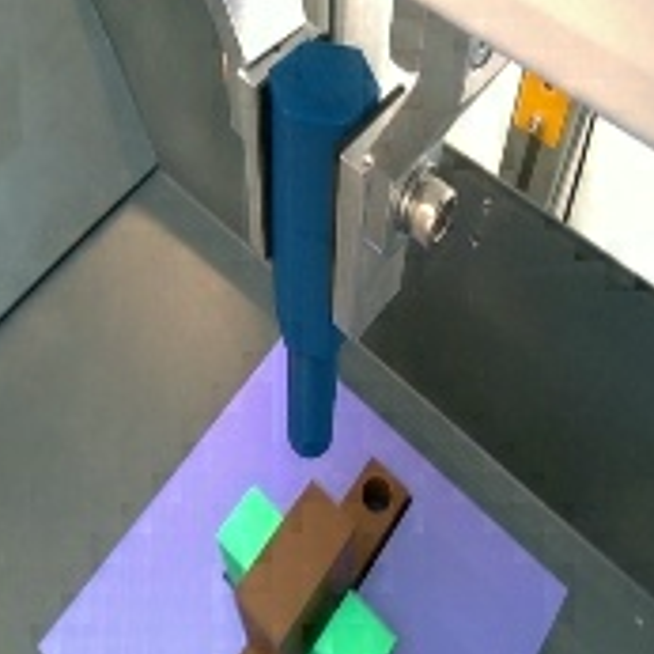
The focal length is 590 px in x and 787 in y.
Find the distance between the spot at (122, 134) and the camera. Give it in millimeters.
approx. 577 mm
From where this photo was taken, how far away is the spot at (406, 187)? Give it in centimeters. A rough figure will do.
approx. 11 cm
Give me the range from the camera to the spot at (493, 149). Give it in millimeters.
approx. 490 mm
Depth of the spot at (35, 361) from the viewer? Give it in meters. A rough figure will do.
approx. 0.49 m
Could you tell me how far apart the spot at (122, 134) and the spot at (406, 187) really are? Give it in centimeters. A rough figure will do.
approx. 53 cm
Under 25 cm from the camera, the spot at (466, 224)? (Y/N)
N
